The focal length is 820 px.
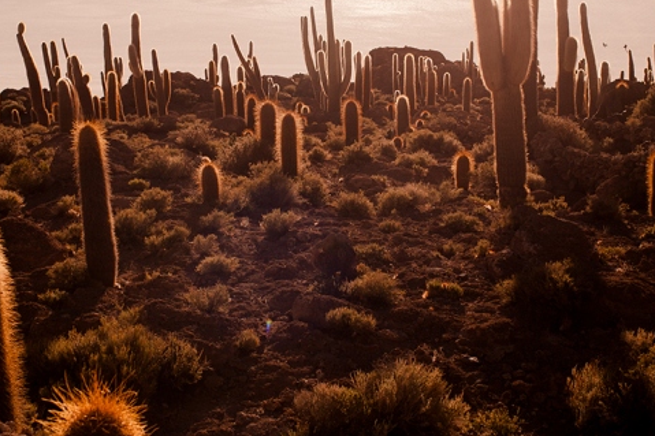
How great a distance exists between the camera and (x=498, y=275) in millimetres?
11632

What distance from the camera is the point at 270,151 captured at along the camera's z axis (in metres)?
19.0

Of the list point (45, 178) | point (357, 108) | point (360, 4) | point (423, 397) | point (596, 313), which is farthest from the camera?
point (360, 4)

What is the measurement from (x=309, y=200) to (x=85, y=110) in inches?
557

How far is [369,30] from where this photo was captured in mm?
49877

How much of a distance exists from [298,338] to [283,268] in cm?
231

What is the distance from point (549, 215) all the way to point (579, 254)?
5.75 feet

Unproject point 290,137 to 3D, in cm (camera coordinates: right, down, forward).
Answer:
(-78, -171, 1718)

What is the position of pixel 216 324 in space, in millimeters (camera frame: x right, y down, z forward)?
(-1384, 1319, 10264)

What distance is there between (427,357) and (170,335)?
295cm

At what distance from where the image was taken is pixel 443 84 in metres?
35.0

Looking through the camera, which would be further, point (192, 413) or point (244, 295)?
point (244, 295)

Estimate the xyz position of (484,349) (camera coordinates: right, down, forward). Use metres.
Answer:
(1.81, 1.50, 9.68)

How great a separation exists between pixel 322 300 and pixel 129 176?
339 inches

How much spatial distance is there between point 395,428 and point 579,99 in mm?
21030

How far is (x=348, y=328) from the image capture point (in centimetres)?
1002

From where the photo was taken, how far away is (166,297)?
11136 mm

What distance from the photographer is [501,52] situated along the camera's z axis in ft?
48.0

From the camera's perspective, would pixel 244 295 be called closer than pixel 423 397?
No

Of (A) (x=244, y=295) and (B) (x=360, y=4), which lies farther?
(B) (x=360, y=4)

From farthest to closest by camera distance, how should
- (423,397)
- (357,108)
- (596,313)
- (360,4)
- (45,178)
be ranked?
(360,4) → (357,108) → (45,178) → (596,313) → (423,397)

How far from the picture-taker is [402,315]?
1057cm

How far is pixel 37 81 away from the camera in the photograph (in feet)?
92.7
